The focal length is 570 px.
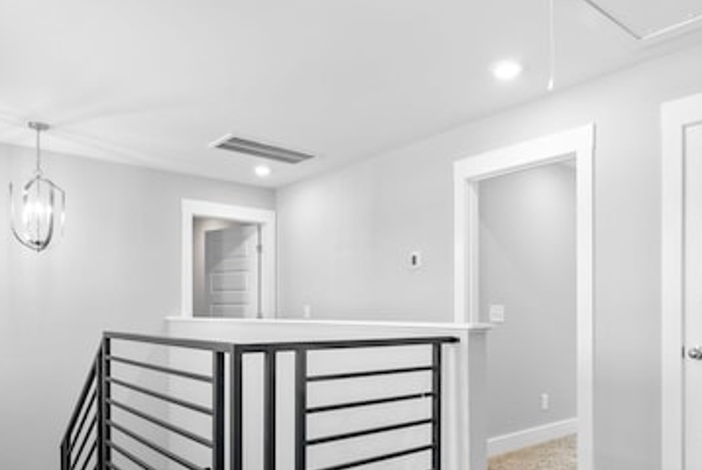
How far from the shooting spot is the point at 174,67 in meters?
3.15

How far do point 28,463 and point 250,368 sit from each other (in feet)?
6.99

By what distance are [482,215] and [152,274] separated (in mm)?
2872

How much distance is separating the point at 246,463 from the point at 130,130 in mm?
2448

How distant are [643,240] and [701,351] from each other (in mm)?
612

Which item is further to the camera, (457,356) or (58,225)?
(58,225)

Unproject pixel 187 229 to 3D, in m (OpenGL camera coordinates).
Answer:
(-1.49, 0.03, -5.31)

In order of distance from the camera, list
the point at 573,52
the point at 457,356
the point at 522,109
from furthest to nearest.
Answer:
the point at 522,109 → the point at 573,52 → the point at 457,356

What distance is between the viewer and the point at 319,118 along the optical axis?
3.92 metres

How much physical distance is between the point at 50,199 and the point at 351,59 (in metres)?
2.88

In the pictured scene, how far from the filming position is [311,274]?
5.32 m

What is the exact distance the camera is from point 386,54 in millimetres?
2982

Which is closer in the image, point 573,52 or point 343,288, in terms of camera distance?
point 573,52

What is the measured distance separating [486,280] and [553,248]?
983 mm

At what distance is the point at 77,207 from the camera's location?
4757mm

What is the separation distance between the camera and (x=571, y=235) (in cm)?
511

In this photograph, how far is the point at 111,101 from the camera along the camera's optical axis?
360 cm

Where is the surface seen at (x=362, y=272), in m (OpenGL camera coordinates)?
(0.10, -0.33, -4.73)

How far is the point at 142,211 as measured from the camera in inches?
200

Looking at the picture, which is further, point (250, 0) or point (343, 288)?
point (343, 288)

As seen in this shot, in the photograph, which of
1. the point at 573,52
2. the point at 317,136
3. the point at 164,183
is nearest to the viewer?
the point at 573,52

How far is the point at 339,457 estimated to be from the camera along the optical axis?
2.92 meters

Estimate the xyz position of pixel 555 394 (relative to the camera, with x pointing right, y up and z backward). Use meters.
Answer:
(1.78, -1.39, -4.80)
